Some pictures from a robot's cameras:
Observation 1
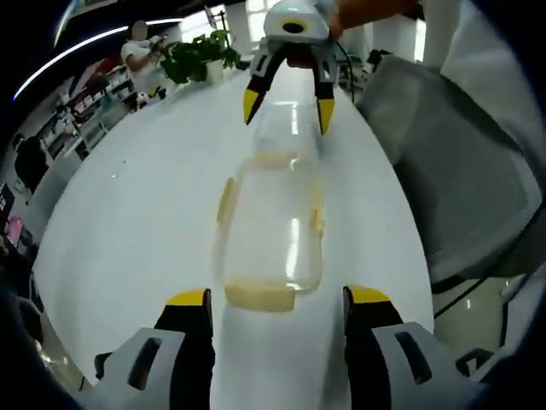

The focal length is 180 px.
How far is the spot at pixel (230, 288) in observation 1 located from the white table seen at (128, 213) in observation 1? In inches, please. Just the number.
9
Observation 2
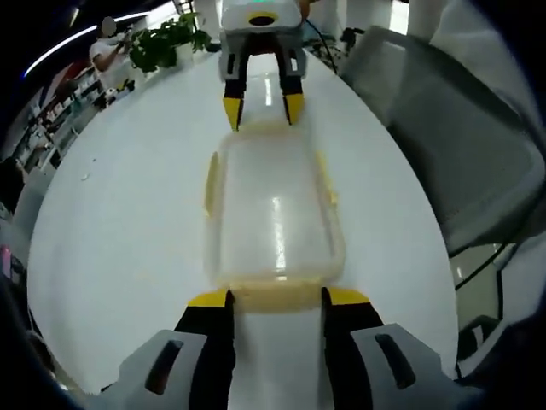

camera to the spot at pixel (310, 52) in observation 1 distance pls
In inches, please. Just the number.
7
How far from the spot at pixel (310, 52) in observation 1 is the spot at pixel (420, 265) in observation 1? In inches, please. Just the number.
12
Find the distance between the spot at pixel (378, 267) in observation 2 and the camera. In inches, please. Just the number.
5
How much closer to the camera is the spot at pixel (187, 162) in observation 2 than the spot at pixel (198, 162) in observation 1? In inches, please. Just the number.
3
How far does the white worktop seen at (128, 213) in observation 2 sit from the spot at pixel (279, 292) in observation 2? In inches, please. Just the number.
8
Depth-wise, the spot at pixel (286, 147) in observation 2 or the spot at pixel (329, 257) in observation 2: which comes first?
spot at pixel (329, 257) in observation 2
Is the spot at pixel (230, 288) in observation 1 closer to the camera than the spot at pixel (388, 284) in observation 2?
nope
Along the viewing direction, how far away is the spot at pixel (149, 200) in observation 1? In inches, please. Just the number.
10
